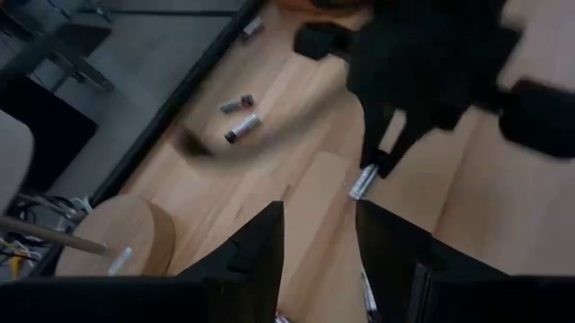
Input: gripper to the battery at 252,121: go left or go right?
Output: Aligning the TCP with the battery at 252,121 requires a shift to the left.
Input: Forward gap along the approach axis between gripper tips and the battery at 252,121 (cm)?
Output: Along where the gripper points, the separation between its tips and the battery at 252,121 is 27.4 cm.
